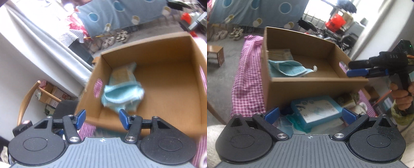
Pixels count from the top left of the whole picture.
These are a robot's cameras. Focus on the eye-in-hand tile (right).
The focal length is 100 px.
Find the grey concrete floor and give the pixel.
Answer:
[218, 77]

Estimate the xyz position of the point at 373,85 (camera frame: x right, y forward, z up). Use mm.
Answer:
(942, 1262, 3)

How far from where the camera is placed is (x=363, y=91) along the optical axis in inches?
43.42

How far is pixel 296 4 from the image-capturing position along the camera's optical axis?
1.191m

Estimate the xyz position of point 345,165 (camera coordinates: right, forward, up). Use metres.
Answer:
(0.018, 0.035, -0.041)

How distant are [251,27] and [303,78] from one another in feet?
5.828

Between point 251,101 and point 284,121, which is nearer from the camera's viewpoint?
point 284,121

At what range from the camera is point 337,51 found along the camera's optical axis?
47.2cm

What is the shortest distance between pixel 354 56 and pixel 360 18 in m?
1.102

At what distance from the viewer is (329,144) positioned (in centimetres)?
5.3

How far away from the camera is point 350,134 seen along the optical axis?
0.063m

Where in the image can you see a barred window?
(318,11)

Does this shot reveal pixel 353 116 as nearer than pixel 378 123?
No

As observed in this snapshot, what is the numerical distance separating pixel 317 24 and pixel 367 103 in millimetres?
1817

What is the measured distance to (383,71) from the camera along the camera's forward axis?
0.629 ft

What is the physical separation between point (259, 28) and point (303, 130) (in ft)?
6.028

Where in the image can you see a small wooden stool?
[220,56]

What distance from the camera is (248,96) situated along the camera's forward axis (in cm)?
21.6

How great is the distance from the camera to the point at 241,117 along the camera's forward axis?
0.243 feet

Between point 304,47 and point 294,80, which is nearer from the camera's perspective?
point 294,80
